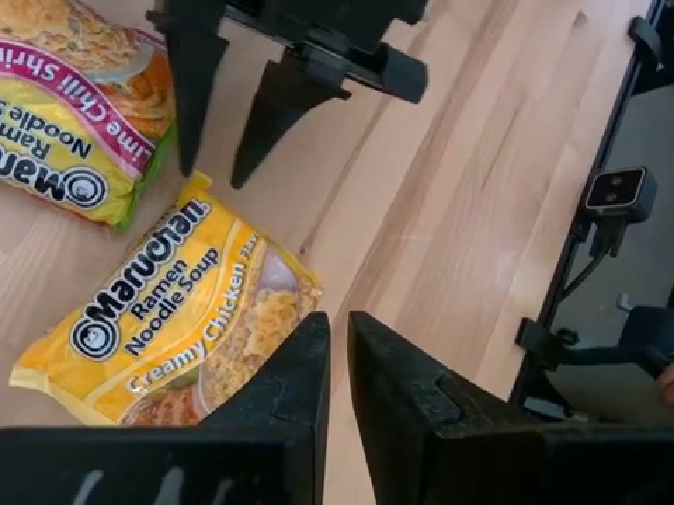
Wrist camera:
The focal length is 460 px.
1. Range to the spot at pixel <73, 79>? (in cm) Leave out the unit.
21.4
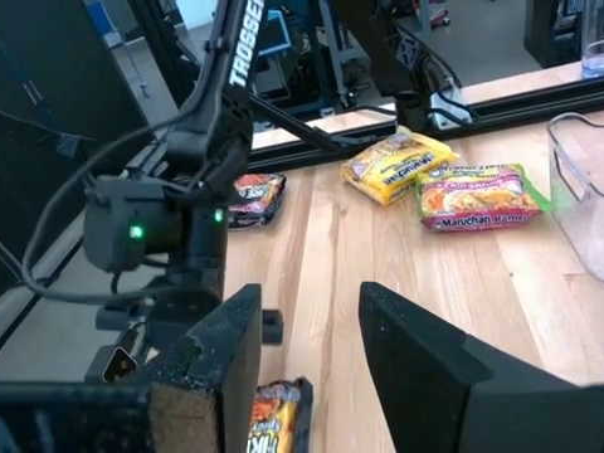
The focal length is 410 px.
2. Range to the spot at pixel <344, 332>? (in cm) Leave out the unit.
43.6
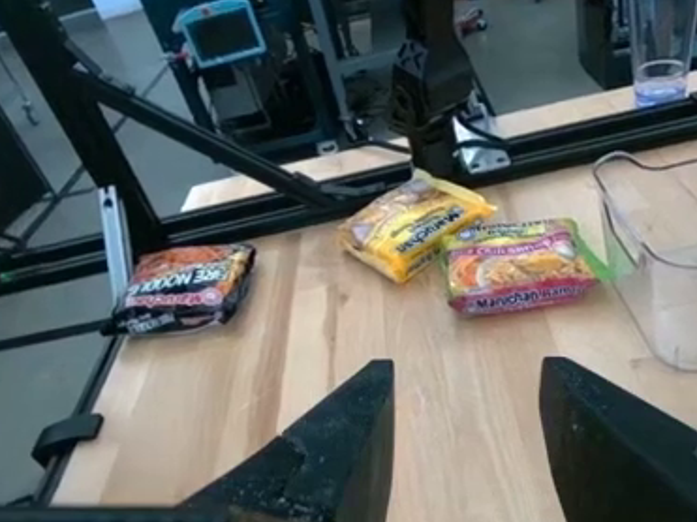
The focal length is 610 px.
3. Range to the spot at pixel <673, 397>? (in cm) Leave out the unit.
40.3
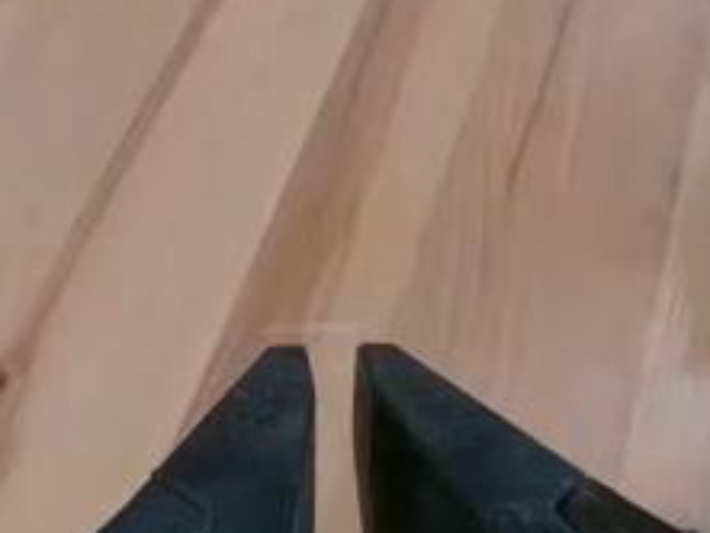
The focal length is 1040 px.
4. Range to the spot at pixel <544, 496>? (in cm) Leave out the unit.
7.2
